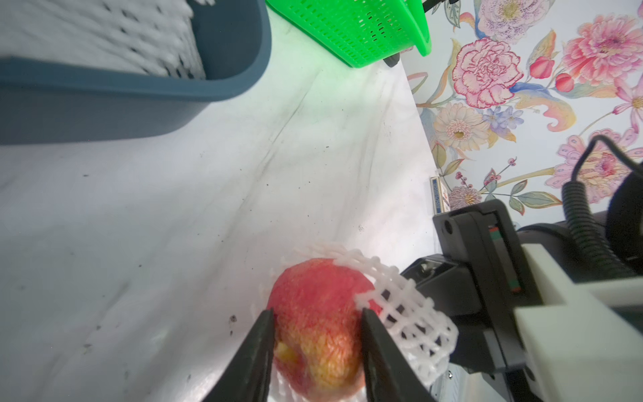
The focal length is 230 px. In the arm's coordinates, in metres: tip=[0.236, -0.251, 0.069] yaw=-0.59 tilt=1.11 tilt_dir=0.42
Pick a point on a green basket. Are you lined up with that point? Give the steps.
Green basket: at (365, 29)
Where the gripper would land if it went straight down: (318, 322)
Gap right in the picture ≈ 0.073 m
Gap up in the picture ≈ 0.258 m
Picture right, in the arm's axes = (cos(yaw), sin(yaw)) = (cos(-0.59), sin(-0.59)) = (0.831, -0.556)
Picture up, in the arm's axes = (-sin(yaw), cos(yaw)) = (0.556, 0.831)
Move = gap right * picture right + gap up * picture up = 0.073 * (0.831, -0.556) + 0.258 * (0.556, 0.831) = (0.204, 0.174) m
Target = tip + move = (0.236, -0.251) + (0.204, 0.174) = (0.440, -0.077) m
Distance to move = sqrt(0.204^2 + 0.174^2) = 0.268 m
Lined up (within 0.02 m)? 0.268 >= 0.02, so no
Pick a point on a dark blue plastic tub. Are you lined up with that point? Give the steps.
Dark blue plastic tub: at (61, 104)
Where the gripper would land if it went straight down: (318, 322)
Gap right in the picture ≈ -0.091 m
Gap up in the picture ≈ 0.056 m
Picture right, in the arm's axes = (cos(yaw), sin(yaw)) = (cos(-0.59), sin(-0.59)) = (0.831, -0.556)
Picture up, in the arm's axes = (-sin(yaw), cos(yaw)) = (0.556, 0.831)
Move = gap right * picture right + gap up * picture up = -0.091 * (0.831, -0.556) + 0.056 * (0.556, 0.831) = (-0.044, 0.097) m
Target = tip + move = (0.236, -0.251) + (-0.044, 0.097) = (0.192, -0.154) m
Distance to move = sqrt((-0.044)^2 + 0.097^2) = 0.107 m
Lined up (within 0.02 m)? 0.107 >= 0.02, so no
